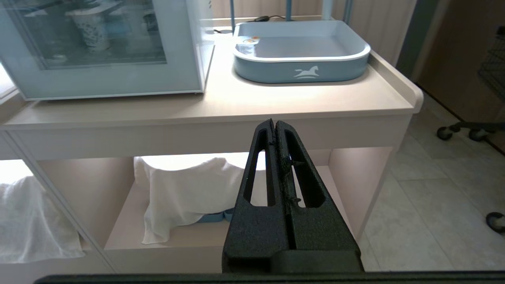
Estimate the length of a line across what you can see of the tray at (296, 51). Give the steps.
Actual span ≈ 32.1 cm
Endpoints: (233, 53), (370, 49)
Span in pixels = √((370 - 233)² + (53 - 49)²) = 137 px
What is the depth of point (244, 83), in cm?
60.5
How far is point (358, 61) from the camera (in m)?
0.586
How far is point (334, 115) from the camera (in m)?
0.506
